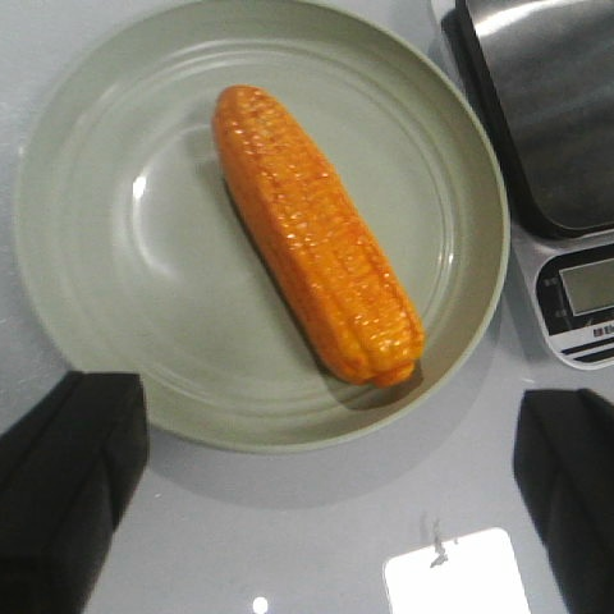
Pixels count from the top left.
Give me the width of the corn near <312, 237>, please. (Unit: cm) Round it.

Close to 4cm.

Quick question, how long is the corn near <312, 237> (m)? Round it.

I'd guess 0.14m.

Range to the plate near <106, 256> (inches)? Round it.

Roughly 10in from the viewpoint.

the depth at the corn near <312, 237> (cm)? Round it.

24cm from the camera.

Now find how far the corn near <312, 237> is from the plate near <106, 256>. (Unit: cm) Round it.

roughly 9cm

